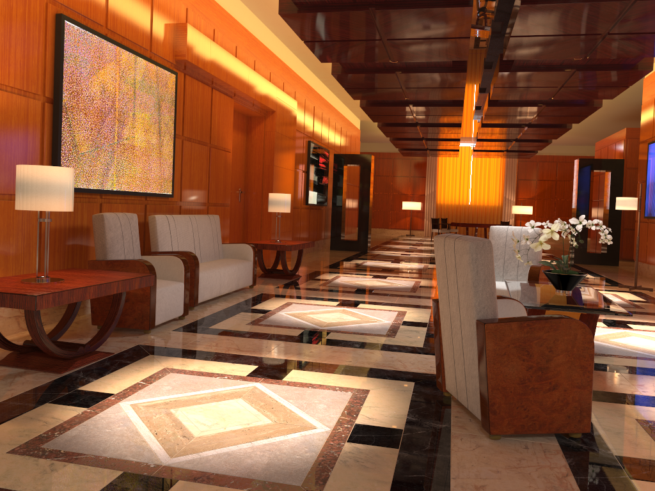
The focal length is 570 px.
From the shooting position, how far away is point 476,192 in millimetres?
24972

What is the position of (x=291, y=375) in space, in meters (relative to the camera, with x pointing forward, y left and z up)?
(3.62, 0.23, -0.98)

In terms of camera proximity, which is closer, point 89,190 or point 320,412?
point 320,412

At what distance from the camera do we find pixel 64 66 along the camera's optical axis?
4.69 meters

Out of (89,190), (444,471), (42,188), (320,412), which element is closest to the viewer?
(444,471)

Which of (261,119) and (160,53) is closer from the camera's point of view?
(160,53)

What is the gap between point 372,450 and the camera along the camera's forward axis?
2.54 metres

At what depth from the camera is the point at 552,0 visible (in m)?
5.85

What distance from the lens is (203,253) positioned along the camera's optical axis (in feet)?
22.0

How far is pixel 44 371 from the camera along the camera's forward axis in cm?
349

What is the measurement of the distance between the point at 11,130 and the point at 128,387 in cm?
226

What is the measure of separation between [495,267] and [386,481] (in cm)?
415

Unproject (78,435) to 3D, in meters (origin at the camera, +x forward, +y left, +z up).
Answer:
(2.58, 1.13, -0.97)

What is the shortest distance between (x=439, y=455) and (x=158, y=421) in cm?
135

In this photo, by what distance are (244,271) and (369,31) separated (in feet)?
10.9

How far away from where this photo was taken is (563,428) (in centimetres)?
271

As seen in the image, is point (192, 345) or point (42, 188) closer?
point (42, 188)

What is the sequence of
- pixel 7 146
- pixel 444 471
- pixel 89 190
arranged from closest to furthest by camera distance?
pixel 444 471
pixel 7 146
pixel 89 190

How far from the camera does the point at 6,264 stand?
13.9ft

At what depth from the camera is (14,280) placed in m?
3.62

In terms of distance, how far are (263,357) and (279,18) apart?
685 cm

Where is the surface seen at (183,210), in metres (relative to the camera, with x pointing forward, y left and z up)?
(7.00, 1.77, 0.16)

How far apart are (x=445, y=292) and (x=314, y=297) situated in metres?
3.81
